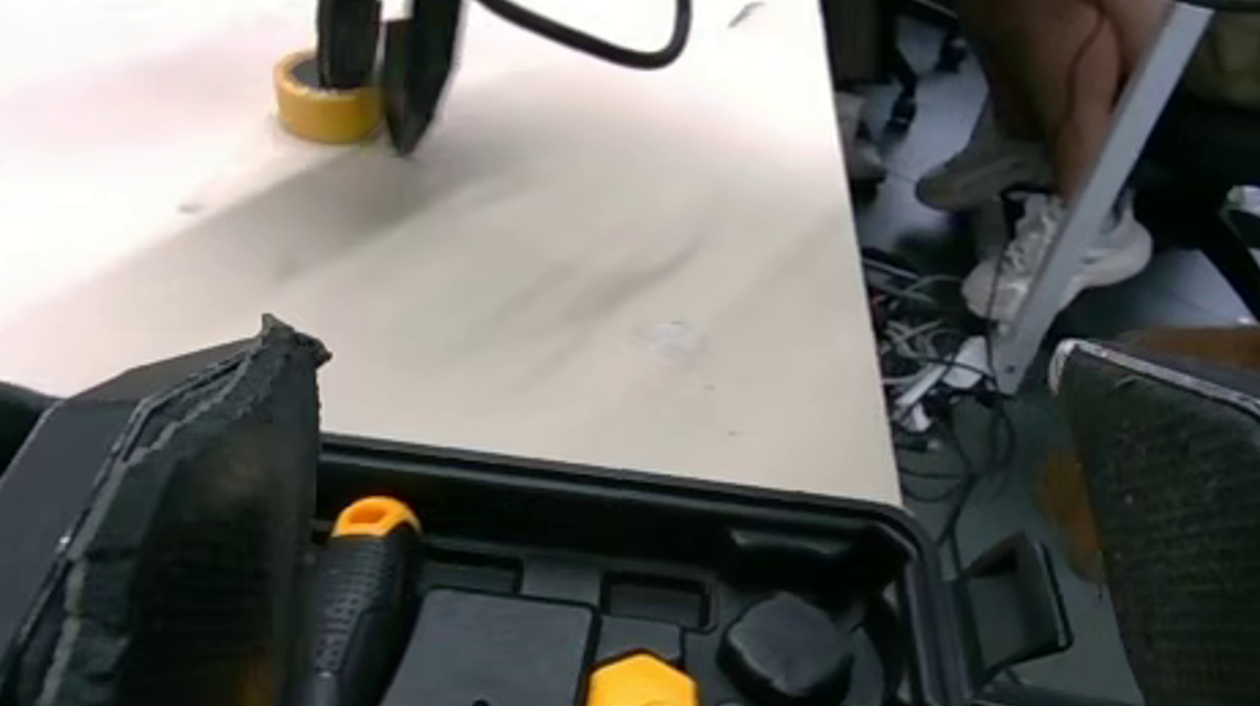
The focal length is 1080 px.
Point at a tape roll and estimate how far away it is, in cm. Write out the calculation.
Position in the image: (323, 115)
Opposite edges: (272, 76), (372, 132)
Size in pixels = √((372 - 272)² + (132 - 76)²) = 115 px
Actual size ≈ 4.3 cm
Depth = focal length · actual size / size in pixels = 1080 · 4.3 / 115 = 40.4 cm
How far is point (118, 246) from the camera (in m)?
0.373
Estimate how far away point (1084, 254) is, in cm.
125.6
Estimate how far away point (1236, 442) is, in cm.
7.3
